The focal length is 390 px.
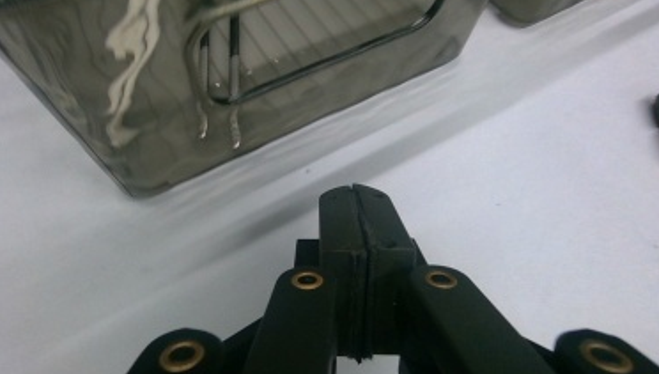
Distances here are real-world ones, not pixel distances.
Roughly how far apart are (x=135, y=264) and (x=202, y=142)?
0.149ft

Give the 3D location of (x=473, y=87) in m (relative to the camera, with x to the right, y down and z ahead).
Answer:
(0.062, -0.043, 0.168)

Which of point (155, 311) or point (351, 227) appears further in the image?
point (155, 311)

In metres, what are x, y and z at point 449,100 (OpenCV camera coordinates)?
(0.050, -0.036, 0.164)

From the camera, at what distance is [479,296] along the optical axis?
66mm

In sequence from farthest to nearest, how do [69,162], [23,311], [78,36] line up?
[69,162] → [23,311] → [78,36]

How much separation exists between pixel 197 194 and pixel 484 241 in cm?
10.3

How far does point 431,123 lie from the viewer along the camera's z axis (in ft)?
0.52

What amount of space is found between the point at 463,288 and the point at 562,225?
0.317 ft

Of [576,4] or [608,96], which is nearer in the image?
[608,96]

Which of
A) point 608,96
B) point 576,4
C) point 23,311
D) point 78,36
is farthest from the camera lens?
point 576,4

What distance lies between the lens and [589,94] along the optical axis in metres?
0.17

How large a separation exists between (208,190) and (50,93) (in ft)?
0.20

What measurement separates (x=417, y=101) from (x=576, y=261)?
3.28 inches

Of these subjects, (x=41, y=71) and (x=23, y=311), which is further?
(x=23, y=311)

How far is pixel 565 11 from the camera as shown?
0.20 metres

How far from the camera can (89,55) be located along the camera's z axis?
7.6 cm

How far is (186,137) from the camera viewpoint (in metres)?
0.12

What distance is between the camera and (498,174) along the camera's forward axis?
0.15 metres

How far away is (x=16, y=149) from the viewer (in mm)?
135

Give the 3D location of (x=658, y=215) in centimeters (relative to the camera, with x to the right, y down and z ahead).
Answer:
(12.4, 1.1, 14.9)

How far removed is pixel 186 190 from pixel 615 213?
159mm

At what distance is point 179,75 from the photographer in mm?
94
